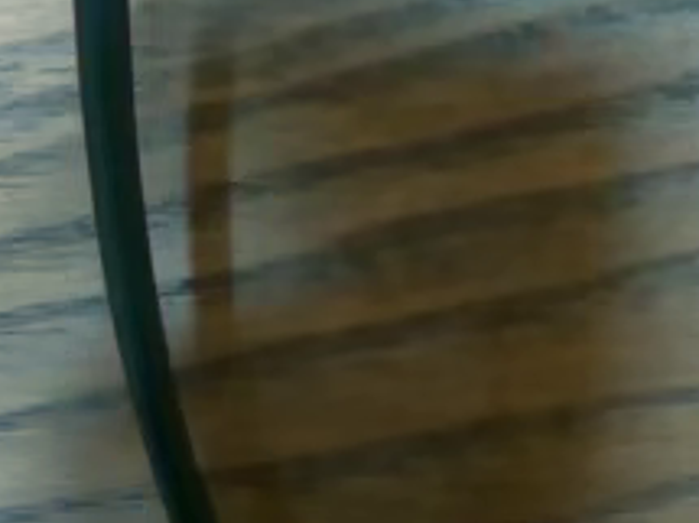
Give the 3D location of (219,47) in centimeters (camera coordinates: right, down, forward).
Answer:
(-1.2, -2.0, 9.7)

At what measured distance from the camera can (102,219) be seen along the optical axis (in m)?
0.098

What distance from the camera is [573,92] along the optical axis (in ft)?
0.314

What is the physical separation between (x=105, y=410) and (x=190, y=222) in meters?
0.021

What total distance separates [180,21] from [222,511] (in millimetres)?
47

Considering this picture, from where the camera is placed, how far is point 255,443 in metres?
0.103

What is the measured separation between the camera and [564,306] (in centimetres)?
9.9

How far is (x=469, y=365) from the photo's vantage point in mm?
100

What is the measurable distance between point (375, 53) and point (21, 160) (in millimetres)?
35

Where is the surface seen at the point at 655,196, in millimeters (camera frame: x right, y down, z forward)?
(28, -6, 97)

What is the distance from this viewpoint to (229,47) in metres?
0.097

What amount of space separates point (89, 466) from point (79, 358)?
0.036 ft

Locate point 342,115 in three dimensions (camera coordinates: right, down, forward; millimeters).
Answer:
(0, -13, 97)

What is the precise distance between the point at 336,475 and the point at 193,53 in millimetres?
42

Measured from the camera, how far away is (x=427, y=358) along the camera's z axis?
0.329 feet

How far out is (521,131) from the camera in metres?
0.096

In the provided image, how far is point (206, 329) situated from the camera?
0.101 m

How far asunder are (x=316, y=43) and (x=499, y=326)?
0.031 m
